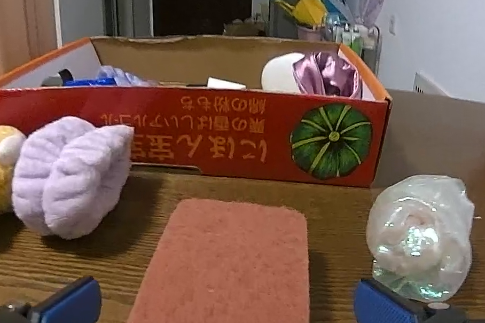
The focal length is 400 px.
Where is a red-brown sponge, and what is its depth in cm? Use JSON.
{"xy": [224, 277], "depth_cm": 16.9}
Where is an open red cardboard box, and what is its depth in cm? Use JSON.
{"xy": [229, 144], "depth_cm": 29.1}
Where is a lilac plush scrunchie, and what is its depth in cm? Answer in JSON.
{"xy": [69, 176], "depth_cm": 21.1}
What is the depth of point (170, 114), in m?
0.28
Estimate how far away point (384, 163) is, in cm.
34.0
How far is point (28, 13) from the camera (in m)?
0.45
